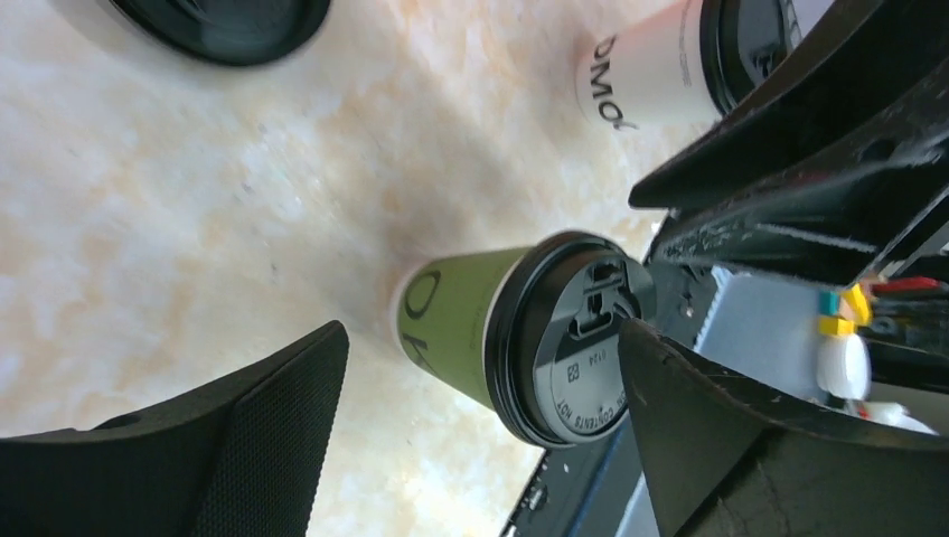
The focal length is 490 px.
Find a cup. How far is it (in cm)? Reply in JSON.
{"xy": [508, 316], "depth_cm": 17.7}
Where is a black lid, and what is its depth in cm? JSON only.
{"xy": [232, 33], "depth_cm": 20.1}
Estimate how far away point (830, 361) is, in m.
0.698
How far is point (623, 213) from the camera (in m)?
0.404
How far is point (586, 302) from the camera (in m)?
0.182
